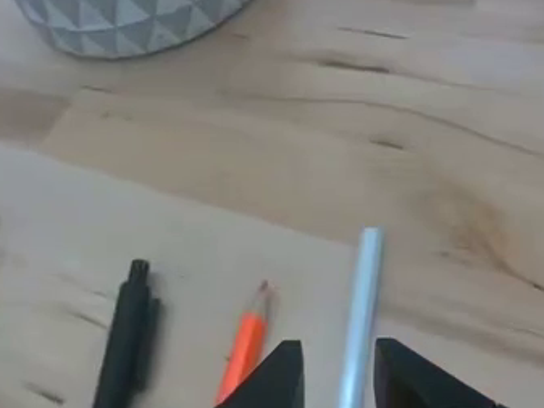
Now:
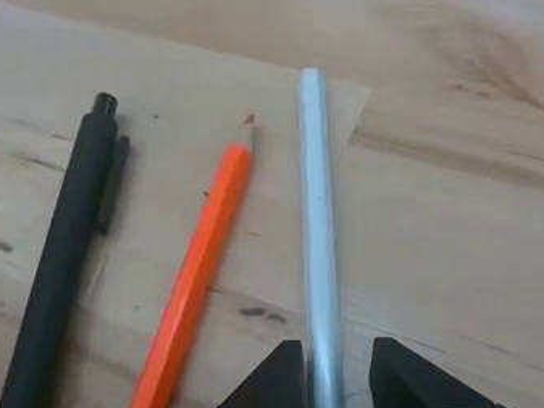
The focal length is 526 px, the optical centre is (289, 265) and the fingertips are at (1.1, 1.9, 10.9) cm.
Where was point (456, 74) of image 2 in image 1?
[440, 241]
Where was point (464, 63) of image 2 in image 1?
[448, 230]
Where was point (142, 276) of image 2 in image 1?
out of view
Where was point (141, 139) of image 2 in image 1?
[170, 299]
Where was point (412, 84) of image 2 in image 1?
[403, 250]
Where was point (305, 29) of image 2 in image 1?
[313, 194]
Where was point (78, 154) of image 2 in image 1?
[119, 319]
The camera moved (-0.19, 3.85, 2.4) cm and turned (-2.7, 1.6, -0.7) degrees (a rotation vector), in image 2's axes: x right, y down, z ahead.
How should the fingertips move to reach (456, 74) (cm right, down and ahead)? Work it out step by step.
In image 1: (440, 241)
Lens distortion: small
Corrected for the turn = (440, 241) rotated by (2.7, -1.6, 0.7) degrees = (425, 218)
Shift in y = 218 - 74 = 144 px
Pixels from centre = 218 - 265 = -47 px
Depth = (focal length * move down - pixels from centre * move ahead) / shift = (526 * 3.85 - (-47) * 2.4) / 144 = (2025.1 - (-112.8)) / 144 = 2137.9 / 144 = 14.8 cm
Right of the camera = (x - centre x) * depth / focal length = (456 - 289) * 14.8 / 526 = 4.7 cm
Down from the camera = (y - centre y) * depth / focal length = (74 - 265) * 14.8 / 526 = -5.4 cm
Offset = (right, down, depth) - fingertips = (4.7, -5.4, 14.8) - (1.1, 1.9, 10.9) = (3.6, -7.3, 3.9) cm
If I closed now, would that point be between the fingertips? no
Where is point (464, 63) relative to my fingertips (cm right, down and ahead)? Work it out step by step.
In image 1: (448, 230)
Lens distortion: small
Corrected for the turn = (448, 230) rotated by (2.7, -1.6, 0.7) degrees = (433, 207)
Shift in y = 207 - 63 = 144 px
Pixels from centre = 207 - 265 = -58 px
Depth = (focal length * move down - pixels from centre * move ahead) / shift = (526 * 3.85 - (-58) * 2.4) / 144 = (2025.1 - (-139.2)) / 144 = 2164.3 / 144 = 15.0 cm
Right of the camera = (x - centre x) * depth / focal length = (464 - 289) * 15.0 / 526 = 5.0 cm
Down from the camera = (y - centre y) * depth / focal length = (63 - 265) * 15.0 / 526 = -5.8 cm
Offset = (right, down, depth) - fingertips = (5.0, -5.8, 15.0) - (1.1, 1.9, 10.9) = (3.9, -7.7, 4.1) cm
If I closed now, would that point be between the fingertips? no
